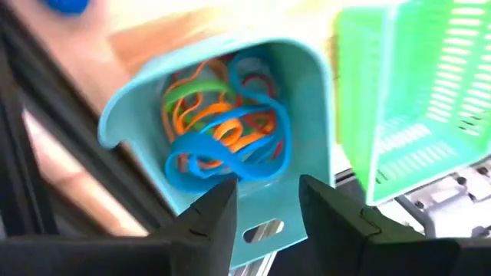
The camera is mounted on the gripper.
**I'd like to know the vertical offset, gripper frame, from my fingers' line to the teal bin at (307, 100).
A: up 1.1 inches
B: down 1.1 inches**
A: up 1.1 inches

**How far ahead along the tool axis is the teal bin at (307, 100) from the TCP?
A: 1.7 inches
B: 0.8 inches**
A: 1.7 inches

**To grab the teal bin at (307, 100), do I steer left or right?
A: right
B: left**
A: right

